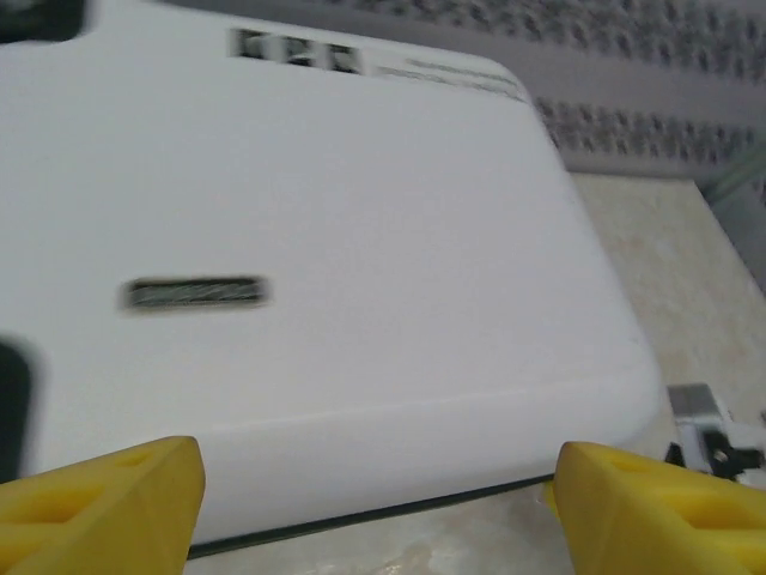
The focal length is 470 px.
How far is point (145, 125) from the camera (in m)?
0.229
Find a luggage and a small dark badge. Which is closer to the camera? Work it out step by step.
Luggage: at (358, 238), depth ≈ 23.2 cm
Small dark badge: at (195, 291), depth ≈ 19.5 cm
Depths: 19.5 < 23.2
Closer: small dark badge
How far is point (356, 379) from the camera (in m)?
0.197
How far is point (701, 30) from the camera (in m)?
0.496
